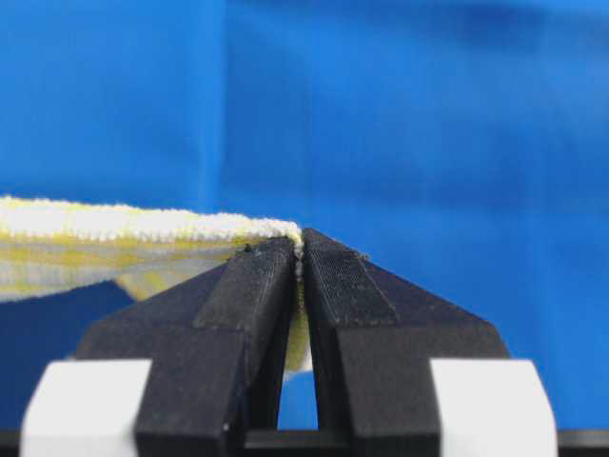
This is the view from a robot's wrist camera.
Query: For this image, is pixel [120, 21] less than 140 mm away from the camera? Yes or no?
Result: no
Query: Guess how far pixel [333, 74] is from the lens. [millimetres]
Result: 313 mm
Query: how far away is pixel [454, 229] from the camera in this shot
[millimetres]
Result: 291 mm
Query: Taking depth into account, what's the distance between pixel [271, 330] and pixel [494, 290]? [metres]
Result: 0.196 m
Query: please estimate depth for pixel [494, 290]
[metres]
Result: 0.282 m
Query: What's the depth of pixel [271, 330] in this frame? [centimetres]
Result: 11.2 cm
